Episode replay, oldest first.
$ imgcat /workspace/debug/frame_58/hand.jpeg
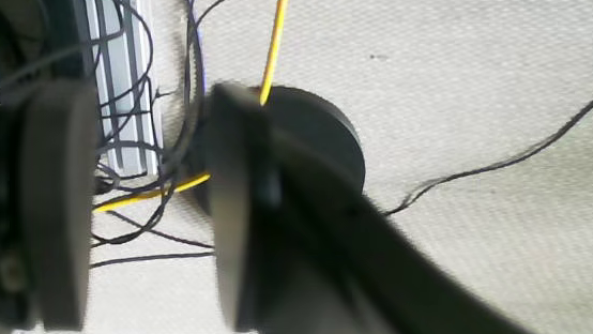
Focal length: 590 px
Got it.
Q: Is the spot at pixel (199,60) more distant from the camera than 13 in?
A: yes
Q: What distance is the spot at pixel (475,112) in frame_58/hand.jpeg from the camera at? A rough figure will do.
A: Roughly 25 in from the viewpoint.
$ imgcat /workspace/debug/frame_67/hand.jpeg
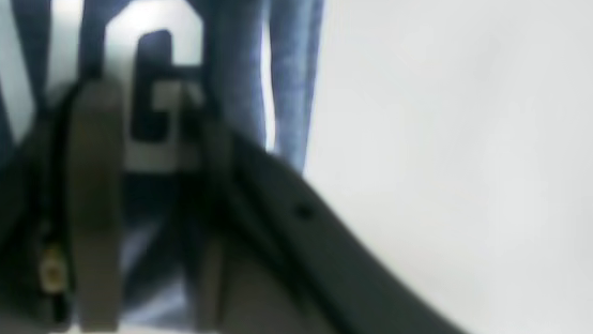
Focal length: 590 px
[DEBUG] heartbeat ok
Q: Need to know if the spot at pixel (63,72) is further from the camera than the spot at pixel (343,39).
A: no
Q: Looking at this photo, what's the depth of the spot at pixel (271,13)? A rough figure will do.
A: Its depth is about 5 in.
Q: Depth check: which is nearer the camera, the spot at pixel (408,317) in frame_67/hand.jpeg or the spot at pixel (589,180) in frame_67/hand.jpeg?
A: Looks like the spot at pixel (408,317) in frame_67/hand.jpeg.
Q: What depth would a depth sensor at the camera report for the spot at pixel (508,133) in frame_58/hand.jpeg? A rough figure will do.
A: It's 25 in away.
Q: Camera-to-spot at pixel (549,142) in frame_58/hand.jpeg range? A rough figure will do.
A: That's 26 in.
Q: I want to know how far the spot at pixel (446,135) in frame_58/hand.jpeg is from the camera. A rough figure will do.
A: I'd say 25 in.
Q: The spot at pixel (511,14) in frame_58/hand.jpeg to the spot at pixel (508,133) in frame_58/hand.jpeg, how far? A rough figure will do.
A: Straight line: 5 in.
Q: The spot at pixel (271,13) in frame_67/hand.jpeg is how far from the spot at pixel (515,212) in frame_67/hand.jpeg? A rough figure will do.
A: About 3 in apart.
